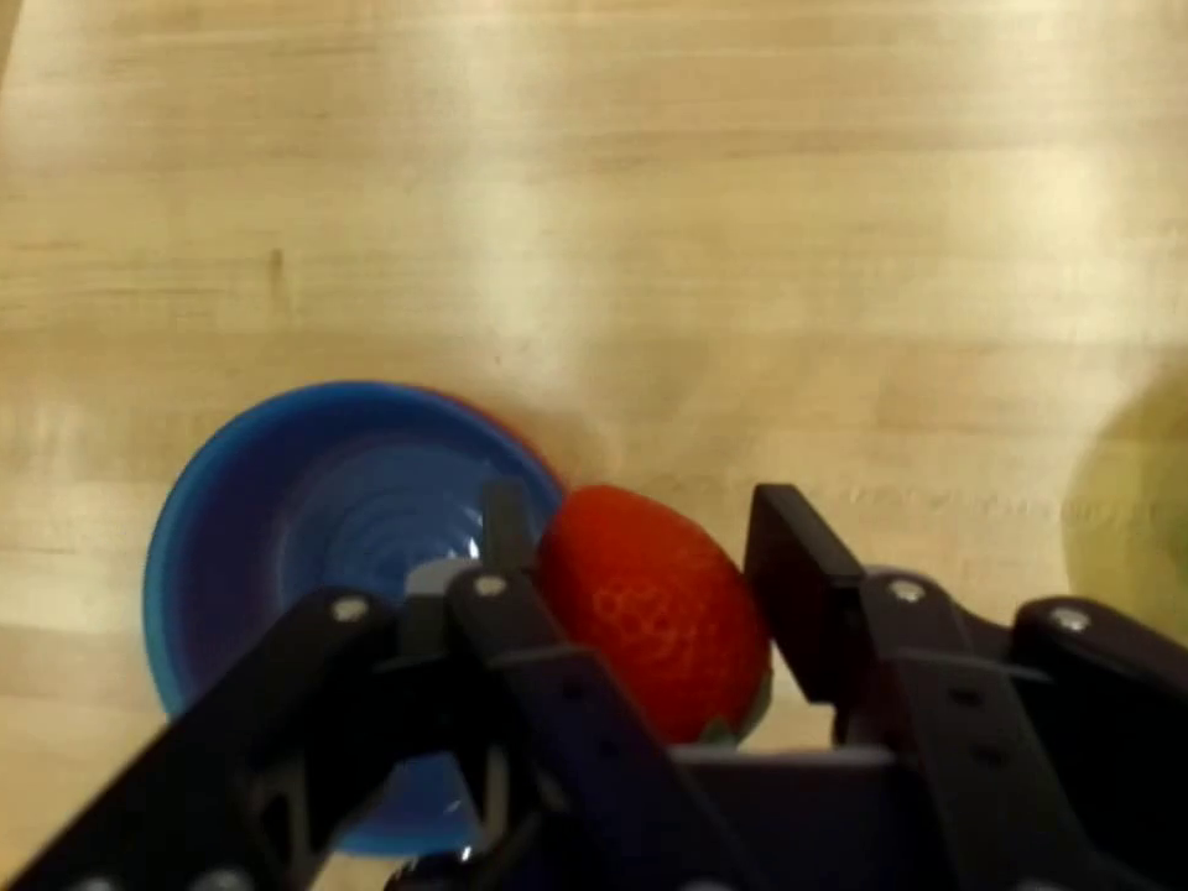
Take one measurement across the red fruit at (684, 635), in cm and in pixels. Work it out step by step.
Physical size ~ 5.1 cm
Opposite edges: (563, 499), (759, 720)
Apparent size = sqrt((759 - 563)**2 + (720 - 499)**2) = 295 px
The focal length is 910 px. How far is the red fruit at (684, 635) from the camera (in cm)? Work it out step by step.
Distance from the camera = focal length * physical size / apparent size = 910 * 5.1 / 295 = 15.7 cm
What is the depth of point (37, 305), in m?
0.31
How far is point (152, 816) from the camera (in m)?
0.08
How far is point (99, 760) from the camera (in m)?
0.31
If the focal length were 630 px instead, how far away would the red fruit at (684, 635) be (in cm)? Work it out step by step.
Distance from the camera = focal length * physical size / apparent size = 630 * 5.1 / 295 = 10.9 cm
